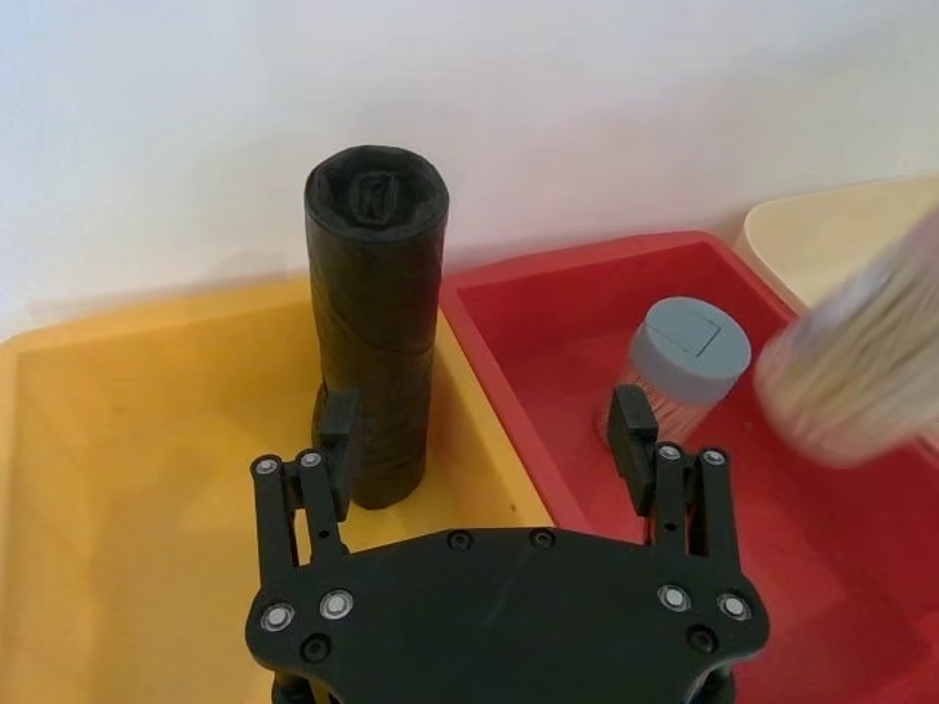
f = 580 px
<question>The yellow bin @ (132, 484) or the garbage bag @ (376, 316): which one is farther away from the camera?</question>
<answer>The yellow bin.</answer>
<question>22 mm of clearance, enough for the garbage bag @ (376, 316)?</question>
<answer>Nope.</answer>
